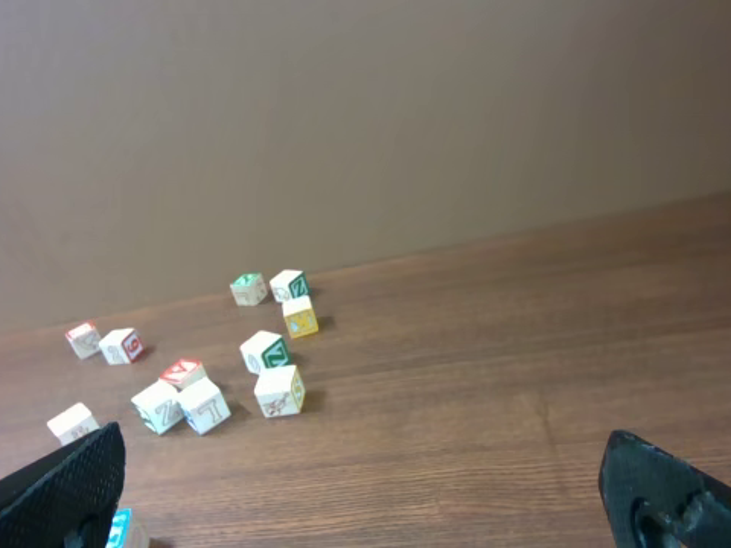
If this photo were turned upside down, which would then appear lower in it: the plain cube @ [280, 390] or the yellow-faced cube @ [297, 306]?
The yellow-faced cube
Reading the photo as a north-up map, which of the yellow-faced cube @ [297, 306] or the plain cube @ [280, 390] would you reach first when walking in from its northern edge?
The yellow-faced cube
